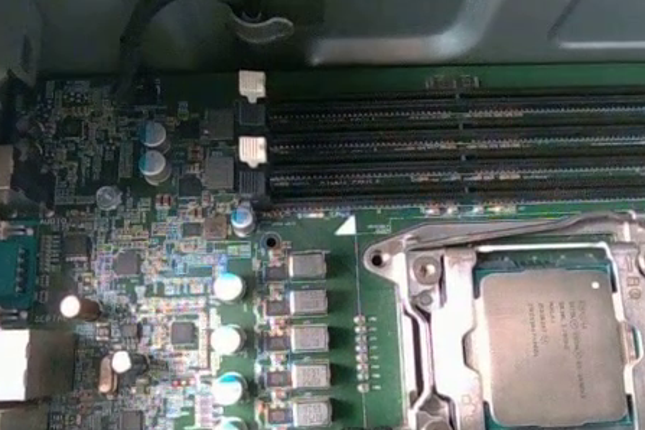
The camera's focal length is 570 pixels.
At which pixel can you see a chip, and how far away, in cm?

[557, 347], 16.1 cm

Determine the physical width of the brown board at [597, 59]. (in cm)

Not visible.

